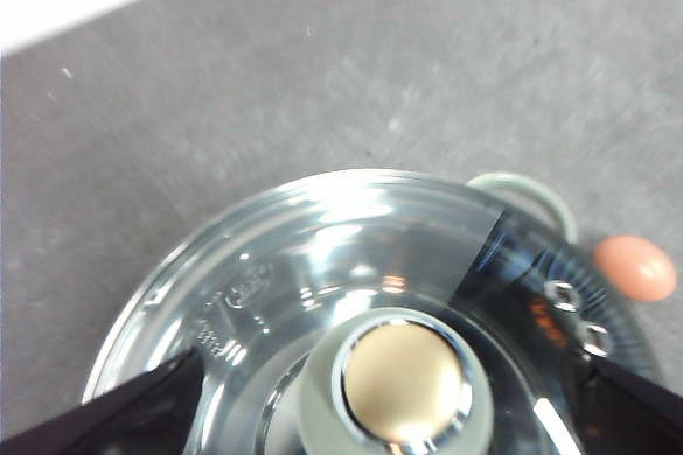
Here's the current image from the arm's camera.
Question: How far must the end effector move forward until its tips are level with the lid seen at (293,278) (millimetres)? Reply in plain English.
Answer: Only counting the approach direction, the lid seen at (293,278) is forward of the fingertip plane by 146 millimetres.

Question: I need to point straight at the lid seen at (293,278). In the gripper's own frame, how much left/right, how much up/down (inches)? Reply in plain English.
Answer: Aligning the claw with the lid seen at (293,278) in the gripper's own frame takes 1.9 inches left and 1.5 inches down.

